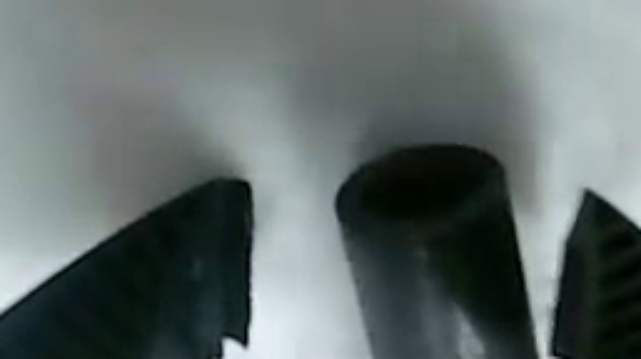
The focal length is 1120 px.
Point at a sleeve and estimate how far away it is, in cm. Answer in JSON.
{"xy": [447, 325], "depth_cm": 11.2}
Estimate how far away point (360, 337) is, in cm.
12.9
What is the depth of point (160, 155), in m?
0.114
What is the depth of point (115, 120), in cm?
11.1
